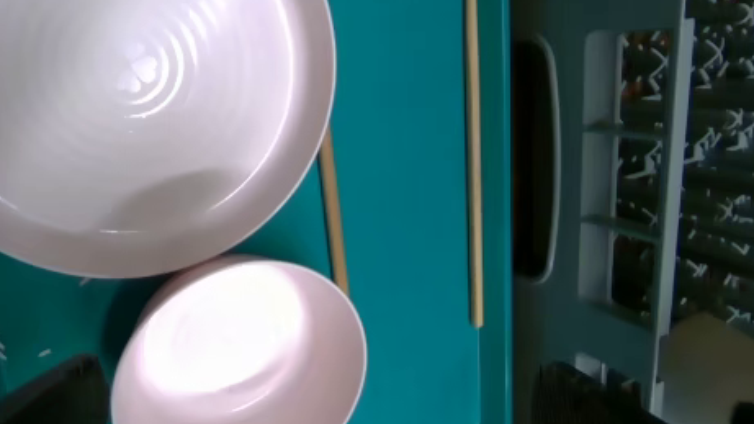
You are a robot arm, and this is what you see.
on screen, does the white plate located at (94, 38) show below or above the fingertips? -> above
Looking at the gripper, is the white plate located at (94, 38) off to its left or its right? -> left
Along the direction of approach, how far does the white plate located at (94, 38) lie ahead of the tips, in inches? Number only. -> 6.5
